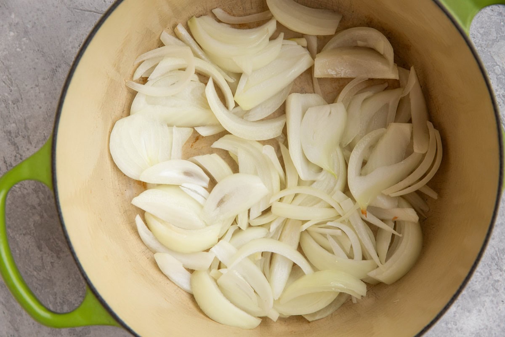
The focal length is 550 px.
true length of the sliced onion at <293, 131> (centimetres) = 5.6
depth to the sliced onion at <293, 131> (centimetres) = 36.0
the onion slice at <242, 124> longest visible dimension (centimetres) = 5.6
